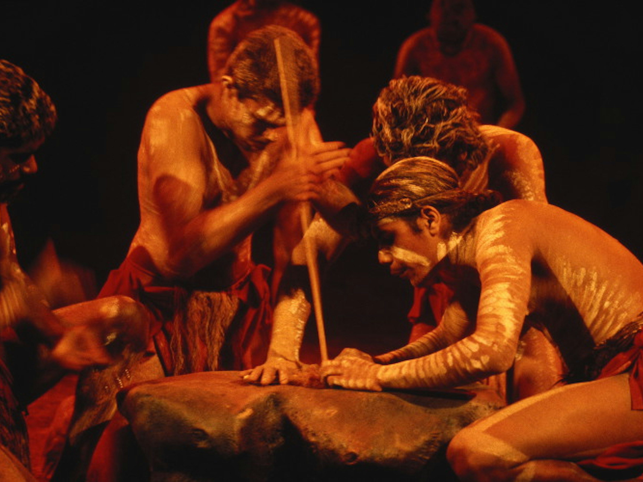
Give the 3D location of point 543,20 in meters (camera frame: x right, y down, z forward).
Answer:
(1.60, -1.59, 6.05)

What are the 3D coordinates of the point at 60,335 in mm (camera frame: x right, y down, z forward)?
(-948, 342, 3024)

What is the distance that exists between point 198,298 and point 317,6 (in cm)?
324

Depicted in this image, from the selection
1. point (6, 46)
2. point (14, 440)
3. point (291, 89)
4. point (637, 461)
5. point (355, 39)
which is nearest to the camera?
point (637, 461)

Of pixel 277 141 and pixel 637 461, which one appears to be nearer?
pixel 637 461

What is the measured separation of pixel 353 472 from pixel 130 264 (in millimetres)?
1569

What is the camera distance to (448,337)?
312 cm

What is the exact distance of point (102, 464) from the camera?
305 centimetres

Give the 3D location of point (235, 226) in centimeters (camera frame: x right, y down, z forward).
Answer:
(-34, -6, 335)

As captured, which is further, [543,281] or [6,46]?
[6,46]

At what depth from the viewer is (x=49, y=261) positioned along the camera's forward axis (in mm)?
3355

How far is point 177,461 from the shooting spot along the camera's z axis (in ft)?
8.41

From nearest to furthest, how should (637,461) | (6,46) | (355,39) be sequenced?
(637,461)
(6,46)
(355,39)

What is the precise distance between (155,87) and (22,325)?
128 inches

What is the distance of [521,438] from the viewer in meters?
2.39

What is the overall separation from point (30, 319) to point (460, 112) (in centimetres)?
185

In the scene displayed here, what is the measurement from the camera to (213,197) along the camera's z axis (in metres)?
3.65

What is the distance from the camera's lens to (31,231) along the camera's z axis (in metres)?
5.58

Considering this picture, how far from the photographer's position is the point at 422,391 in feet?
8.76

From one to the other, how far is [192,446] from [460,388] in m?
0.91

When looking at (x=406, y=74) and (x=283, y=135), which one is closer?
(x=283, y=135)

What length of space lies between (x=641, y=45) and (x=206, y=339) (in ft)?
12.9

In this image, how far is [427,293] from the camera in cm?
396
